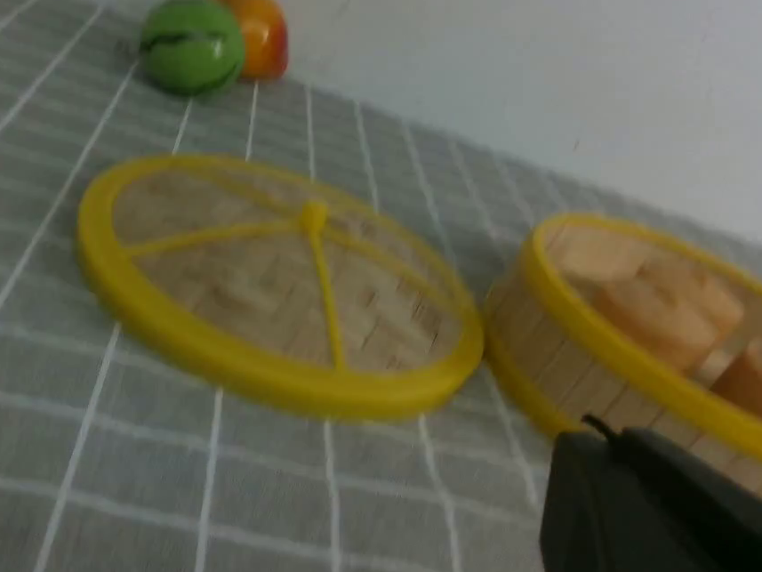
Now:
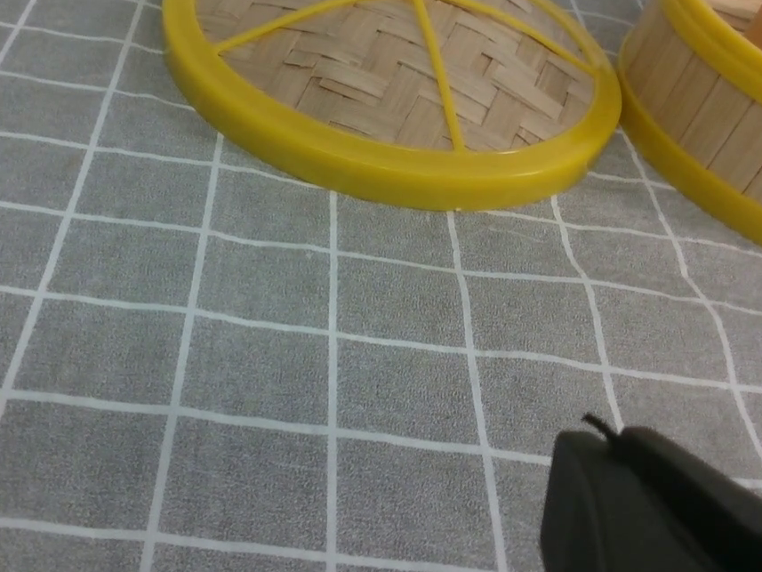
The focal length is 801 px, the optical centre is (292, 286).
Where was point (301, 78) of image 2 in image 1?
[202, 288]
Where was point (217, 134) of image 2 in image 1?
[114, 326]
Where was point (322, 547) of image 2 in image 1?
out of view
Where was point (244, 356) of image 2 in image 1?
[112, 544]
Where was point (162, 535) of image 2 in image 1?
out of view
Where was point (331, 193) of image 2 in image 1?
[217, 392]
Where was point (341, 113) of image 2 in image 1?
[234, 320]
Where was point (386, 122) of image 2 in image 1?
[274, 332]
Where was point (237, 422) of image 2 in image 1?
out of view
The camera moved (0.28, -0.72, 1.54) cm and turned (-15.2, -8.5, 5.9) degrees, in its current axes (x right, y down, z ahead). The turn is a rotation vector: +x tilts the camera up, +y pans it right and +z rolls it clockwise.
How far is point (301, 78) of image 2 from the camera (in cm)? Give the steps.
Same point in image 1: (202, 288)
Lens distortion: small
With the camera's turn undone = (202, 288) rotated by (15.2, 8.5, -5.9) degrees = (310, 75)
Disparity in x = 310 - 301 = 9 px, too small to triangulate
Depth ≈ 32.0 cm
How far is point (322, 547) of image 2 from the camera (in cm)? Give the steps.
Same point in image 1: out of view, so can't triangulate
Depth ≈ 20.5 cm
